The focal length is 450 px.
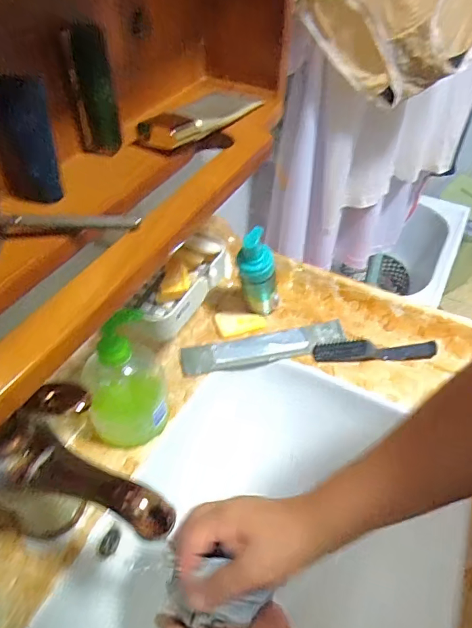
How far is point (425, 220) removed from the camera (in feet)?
4.716

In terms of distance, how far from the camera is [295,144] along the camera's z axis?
723 millimetres

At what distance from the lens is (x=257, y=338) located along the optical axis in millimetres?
596

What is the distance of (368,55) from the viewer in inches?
21.19

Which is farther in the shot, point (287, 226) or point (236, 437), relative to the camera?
point (287, 226)

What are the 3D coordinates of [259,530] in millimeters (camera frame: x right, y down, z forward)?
(17, 162, 332)

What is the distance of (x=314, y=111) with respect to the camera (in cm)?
66.8

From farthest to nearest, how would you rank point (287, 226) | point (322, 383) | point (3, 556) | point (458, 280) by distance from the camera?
point (458, 280) > point (287, 226) > point (322, 383) > point (3, 556)

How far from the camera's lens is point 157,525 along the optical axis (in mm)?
288

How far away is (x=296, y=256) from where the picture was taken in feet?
2.914

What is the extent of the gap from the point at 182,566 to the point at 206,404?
0.241m

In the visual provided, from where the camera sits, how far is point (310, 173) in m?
0.771

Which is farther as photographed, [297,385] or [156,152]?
[297,385]

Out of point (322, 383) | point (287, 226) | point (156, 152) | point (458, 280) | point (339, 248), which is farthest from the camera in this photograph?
point (458, 280)

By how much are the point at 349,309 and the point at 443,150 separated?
0.452 meters

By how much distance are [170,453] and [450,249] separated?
129.8 centimetres

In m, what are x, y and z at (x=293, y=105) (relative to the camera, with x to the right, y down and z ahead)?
(0.084, -0.306, 0.654)

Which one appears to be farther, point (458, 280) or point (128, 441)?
point (458, 280)

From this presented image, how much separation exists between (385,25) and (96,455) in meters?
0.583

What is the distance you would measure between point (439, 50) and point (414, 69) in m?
0.036

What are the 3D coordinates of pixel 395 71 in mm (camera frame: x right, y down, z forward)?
(200, -304, 560)

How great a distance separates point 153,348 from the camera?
47.9 cm

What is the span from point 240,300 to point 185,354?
0.407 ft
